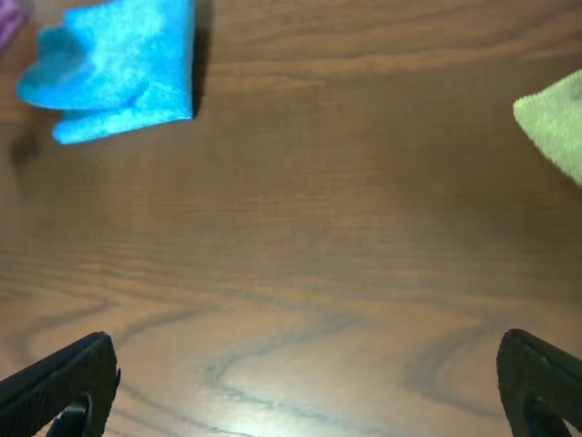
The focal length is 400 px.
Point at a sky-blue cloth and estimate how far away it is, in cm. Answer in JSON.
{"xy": [108, 74], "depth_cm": 33.0}
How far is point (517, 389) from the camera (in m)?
0.08
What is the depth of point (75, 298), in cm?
33.2
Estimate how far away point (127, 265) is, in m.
0.33
